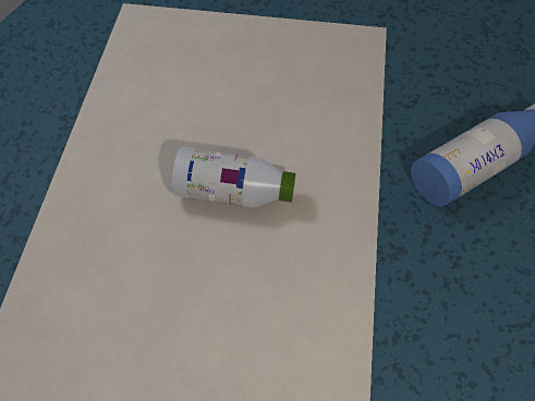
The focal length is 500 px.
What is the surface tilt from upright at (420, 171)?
0 deg
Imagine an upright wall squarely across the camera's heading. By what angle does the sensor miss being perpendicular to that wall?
28 deg
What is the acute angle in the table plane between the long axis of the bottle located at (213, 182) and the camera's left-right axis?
9 deg
